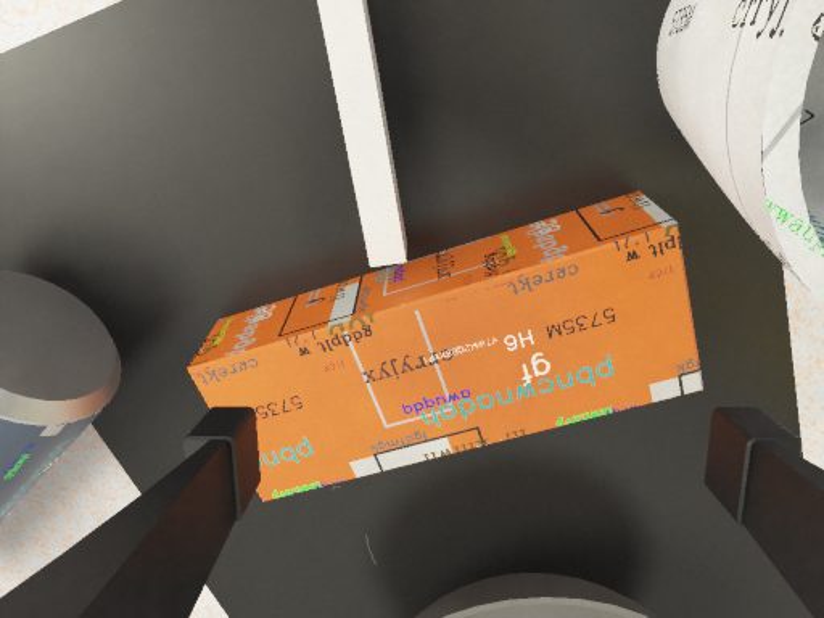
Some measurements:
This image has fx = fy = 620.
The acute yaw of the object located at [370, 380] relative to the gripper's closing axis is 17°.
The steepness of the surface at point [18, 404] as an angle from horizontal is 51°.
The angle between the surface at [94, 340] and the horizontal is 90°.
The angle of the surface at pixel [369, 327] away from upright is 89°.
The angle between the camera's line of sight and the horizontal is 64°.
